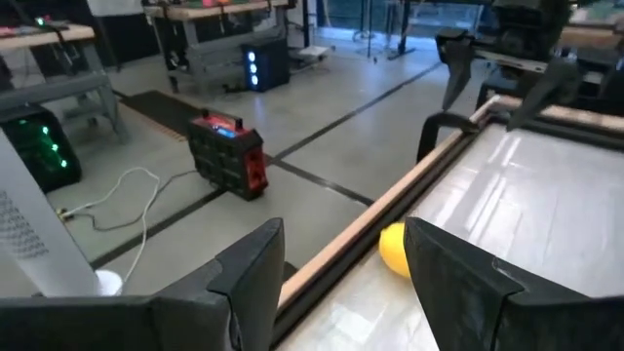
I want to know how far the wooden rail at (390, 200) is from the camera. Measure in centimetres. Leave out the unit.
43.6
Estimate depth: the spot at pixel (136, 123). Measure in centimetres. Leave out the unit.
278.7
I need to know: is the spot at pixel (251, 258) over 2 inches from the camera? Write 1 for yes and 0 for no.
1
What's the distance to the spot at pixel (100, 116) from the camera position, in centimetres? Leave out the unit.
270.6
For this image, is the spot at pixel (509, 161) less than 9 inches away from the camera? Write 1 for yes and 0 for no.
0
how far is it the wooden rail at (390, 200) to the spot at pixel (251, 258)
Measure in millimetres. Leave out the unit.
381
